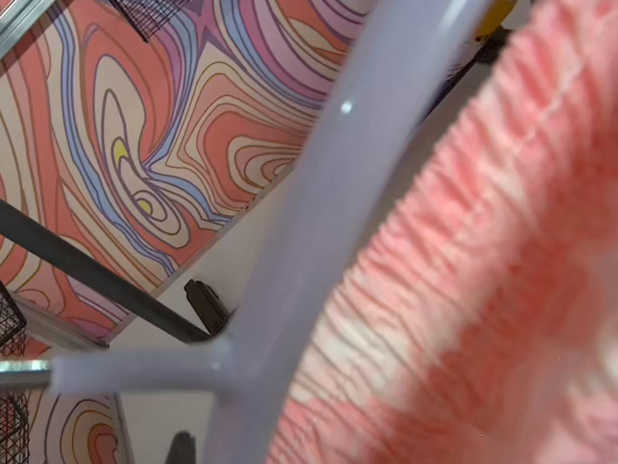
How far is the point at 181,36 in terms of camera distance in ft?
1.90

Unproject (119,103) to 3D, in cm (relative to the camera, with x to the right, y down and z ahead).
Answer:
(-27.9, -17.8, 57.4)

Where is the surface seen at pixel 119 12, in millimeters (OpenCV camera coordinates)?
(-252, -276, 517)

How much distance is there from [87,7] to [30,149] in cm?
20.2

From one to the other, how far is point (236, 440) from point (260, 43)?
2.204ft

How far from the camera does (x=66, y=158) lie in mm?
566

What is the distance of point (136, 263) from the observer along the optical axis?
0.72 m

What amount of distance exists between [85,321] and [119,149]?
1.072 feet

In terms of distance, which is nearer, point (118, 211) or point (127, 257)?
point (118, 211)

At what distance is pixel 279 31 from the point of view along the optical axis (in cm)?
66.0

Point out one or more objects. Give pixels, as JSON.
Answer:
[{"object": "pale lilac hanger", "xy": [348, 174]}]

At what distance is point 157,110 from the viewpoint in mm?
611

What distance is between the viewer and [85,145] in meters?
0.57

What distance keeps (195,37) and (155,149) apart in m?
0.17

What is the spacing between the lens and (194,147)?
0.68 m

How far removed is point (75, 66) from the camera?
0.52m
